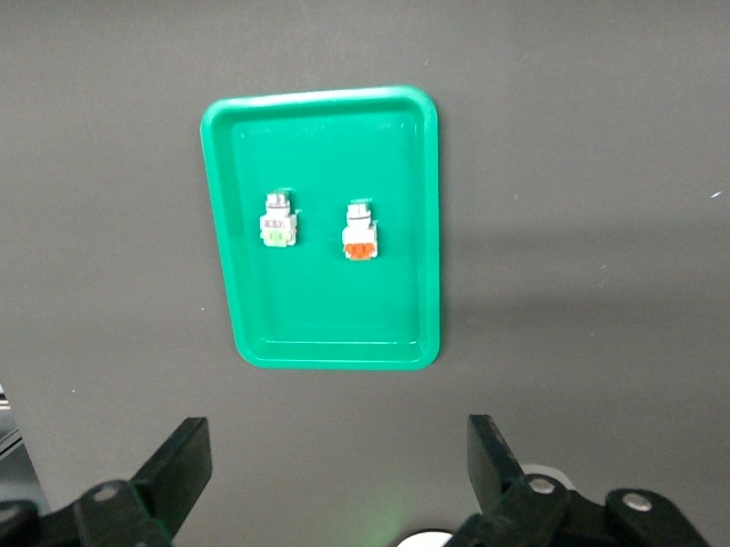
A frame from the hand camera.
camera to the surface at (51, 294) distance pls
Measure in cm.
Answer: 62.7 centimetres
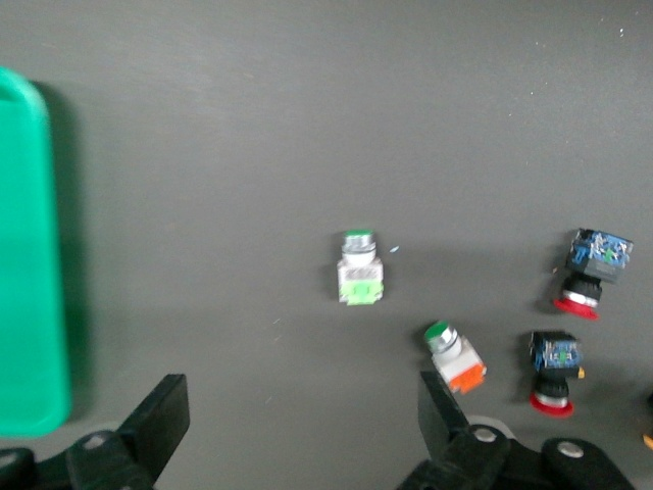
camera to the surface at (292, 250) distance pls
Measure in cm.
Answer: 36.9 centimetres
